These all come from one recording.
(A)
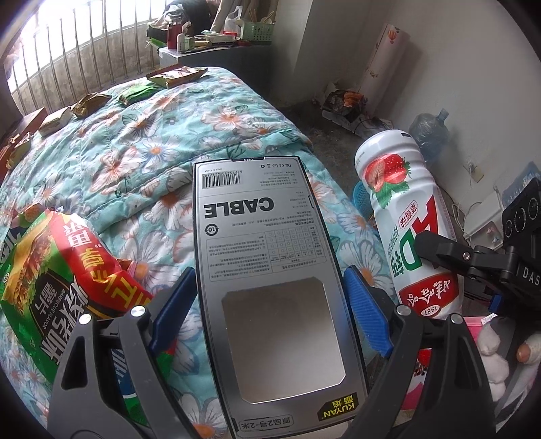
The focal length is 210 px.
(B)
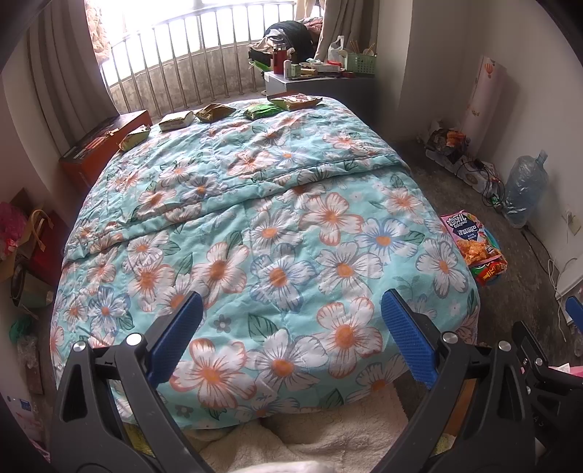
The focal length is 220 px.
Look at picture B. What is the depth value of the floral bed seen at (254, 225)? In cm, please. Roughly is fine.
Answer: 26
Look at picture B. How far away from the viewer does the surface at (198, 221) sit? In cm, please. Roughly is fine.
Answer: 26
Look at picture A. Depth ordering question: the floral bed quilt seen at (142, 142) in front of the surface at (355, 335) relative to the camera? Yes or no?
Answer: no
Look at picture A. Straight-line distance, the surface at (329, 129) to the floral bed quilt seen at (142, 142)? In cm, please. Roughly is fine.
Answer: 121
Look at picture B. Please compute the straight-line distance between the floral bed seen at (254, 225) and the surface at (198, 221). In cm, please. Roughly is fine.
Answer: 7
